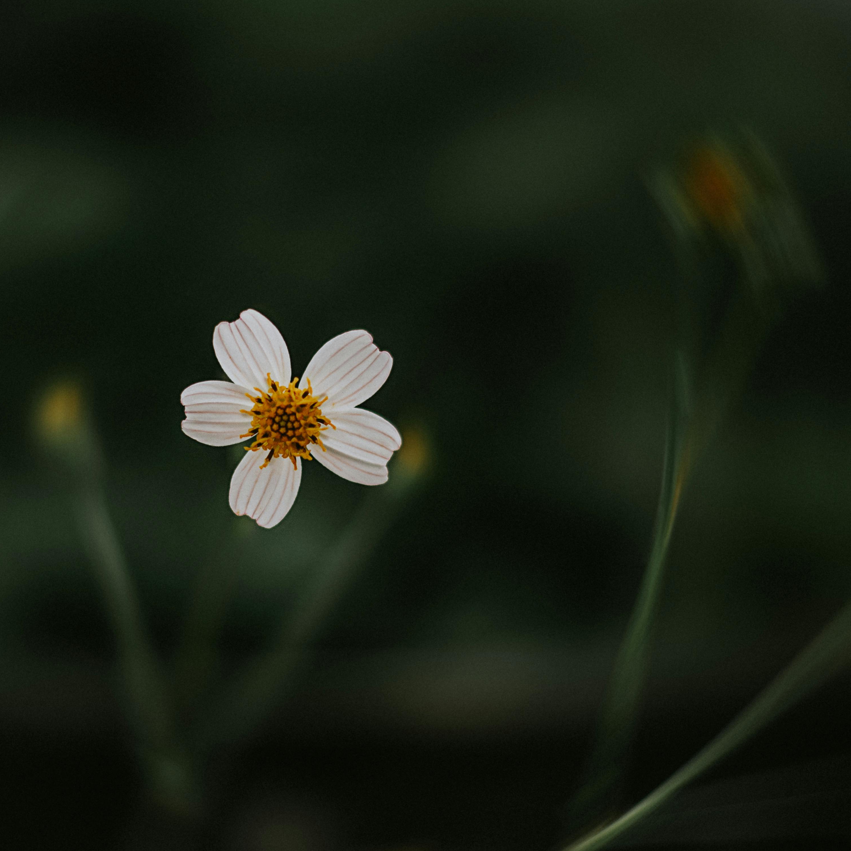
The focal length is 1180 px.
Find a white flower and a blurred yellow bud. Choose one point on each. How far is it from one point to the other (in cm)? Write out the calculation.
White flower: pixel (291, 414), depth ≈ 14.3 cm
Blurred yellow bud: pixel (741, 209), depth ≈ 15.6 cm
Offset in the image plane ≈ 6.6 cm
Depth offset = 15.6 - 14.3 = 1.3 cm
Straight-line distance = √(offset in the image plane² + depth offset²) = √(6.6² + 1.3²) = 6.7 cm
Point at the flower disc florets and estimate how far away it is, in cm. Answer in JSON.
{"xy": [287, 421], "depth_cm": 14.2}
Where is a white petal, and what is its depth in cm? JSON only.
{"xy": [348, 368], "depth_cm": 13.7}
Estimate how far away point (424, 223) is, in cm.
22.5
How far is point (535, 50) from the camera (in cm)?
23.1
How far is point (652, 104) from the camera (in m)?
0.23
